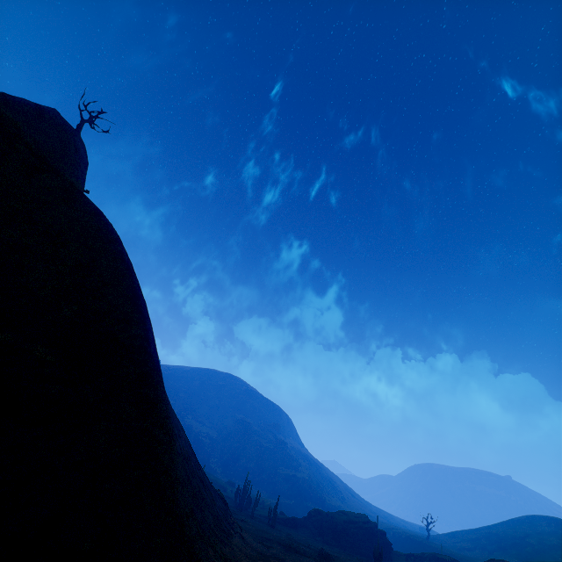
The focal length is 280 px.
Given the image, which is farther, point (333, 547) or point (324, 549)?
point (333, 547)

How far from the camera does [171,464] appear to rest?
875cm

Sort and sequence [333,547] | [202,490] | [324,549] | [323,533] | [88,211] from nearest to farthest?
[88,211] → [202,490] → [324,549] → [333,547] → [323,533]

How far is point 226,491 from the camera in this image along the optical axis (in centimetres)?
6375

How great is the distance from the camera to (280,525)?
46219mm

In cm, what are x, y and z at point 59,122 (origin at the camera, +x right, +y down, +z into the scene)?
(-1494, -1068, 1894)

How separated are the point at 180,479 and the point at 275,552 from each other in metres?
22.6

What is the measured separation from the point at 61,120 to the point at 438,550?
102231 millimetres

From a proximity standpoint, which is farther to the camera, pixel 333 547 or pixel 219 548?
pixel 333 547

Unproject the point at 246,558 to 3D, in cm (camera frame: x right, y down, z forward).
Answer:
(-216, 1728, 1747)

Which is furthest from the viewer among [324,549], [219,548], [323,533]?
[323,533]

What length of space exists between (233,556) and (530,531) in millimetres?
100680

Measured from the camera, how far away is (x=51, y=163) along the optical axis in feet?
40.4

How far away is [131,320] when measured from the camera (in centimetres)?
1058

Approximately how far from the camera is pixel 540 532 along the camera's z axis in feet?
234

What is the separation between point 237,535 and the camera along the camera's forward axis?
21672 mm

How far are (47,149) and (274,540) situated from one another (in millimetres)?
40804

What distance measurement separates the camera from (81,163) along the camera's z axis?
809 inches

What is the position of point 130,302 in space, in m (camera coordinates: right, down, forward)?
(-6.00, 0.86, 11.20)

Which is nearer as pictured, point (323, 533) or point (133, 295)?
point (133, 295)

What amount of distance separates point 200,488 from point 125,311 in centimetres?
1546

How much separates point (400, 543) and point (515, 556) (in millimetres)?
24310

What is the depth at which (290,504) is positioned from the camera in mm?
73500
